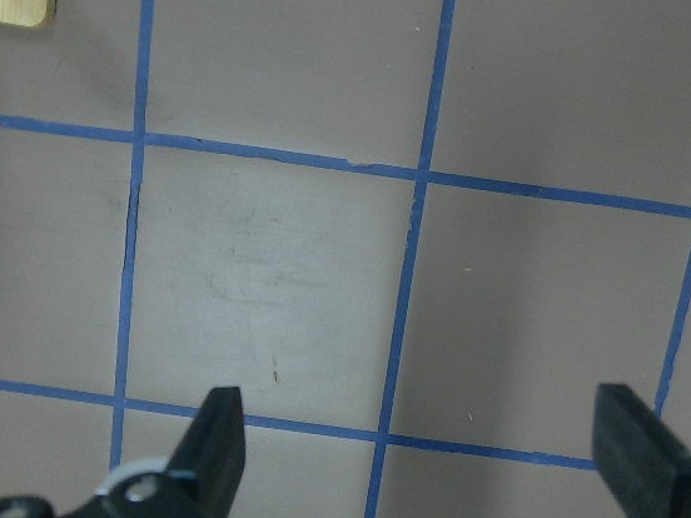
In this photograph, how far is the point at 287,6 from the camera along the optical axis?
1.552ft

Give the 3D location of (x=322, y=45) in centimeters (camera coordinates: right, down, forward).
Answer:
(-1.9, -17.4, 47.5)

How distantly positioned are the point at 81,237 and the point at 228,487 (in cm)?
43.7

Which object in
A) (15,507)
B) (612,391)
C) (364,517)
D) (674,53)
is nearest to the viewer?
(15,507)

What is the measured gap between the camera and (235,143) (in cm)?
48.8

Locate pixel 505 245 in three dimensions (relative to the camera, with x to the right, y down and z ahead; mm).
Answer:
(135, -11, 486)

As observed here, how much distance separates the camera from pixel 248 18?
0.476 metres

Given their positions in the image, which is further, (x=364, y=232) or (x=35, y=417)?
(x=35, y=417)

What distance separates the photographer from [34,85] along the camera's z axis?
1.609 feet

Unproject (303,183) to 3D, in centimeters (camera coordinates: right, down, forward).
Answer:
(-3.5, -6.4, 48.9)

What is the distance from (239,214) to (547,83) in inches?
10.92

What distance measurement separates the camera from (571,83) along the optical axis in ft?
1.539

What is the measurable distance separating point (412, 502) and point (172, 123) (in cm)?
38.8

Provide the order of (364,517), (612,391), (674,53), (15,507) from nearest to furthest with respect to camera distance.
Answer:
(15,507) → (612,391) → (674,53) → (364,517)

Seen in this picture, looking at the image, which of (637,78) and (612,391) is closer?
(612,391)

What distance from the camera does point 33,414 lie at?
52.3 centimetres

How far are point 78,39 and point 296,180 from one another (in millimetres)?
211

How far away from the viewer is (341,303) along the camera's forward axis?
1.636 ft

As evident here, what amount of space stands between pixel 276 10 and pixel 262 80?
0.057 metres

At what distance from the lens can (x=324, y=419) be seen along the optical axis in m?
0.511

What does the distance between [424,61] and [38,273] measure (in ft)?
1.225

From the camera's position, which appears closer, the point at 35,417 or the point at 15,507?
the point at 15,507

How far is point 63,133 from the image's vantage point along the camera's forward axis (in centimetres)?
49.4
